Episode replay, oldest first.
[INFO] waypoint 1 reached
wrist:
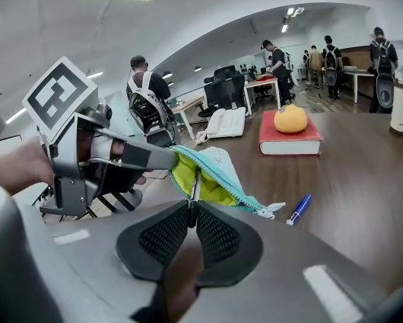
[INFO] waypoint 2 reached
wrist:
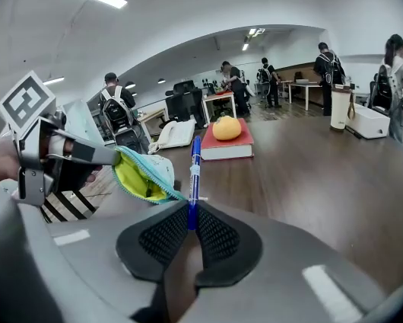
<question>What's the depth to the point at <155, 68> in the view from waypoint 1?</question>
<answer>102.8 inches</answer>
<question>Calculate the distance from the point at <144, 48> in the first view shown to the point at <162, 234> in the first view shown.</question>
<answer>163.7 inches</answer>
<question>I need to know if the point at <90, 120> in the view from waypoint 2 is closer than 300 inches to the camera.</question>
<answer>yes</answer>
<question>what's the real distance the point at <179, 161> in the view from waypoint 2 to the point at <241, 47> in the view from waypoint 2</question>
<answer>244.6 inches</answer>
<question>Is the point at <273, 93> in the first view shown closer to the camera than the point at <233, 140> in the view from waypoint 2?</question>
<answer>no</answer>
